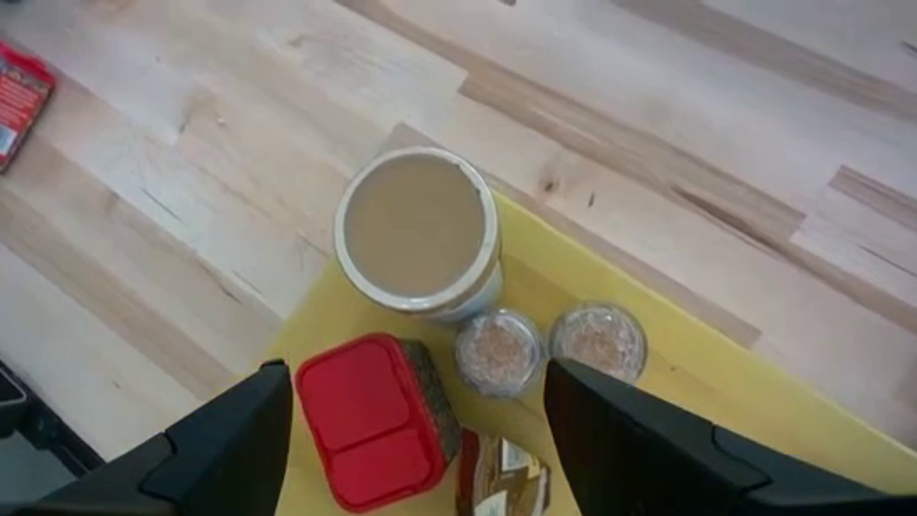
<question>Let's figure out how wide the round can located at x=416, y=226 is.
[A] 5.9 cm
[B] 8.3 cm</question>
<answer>A</answer>
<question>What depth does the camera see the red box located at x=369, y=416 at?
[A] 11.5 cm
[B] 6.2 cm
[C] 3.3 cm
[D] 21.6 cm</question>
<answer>D</answer>
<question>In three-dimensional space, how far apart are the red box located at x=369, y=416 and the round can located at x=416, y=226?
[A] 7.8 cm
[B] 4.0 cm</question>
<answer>A</answer>
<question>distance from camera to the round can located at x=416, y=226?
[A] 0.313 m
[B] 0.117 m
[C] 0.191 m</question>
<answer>C</answer>
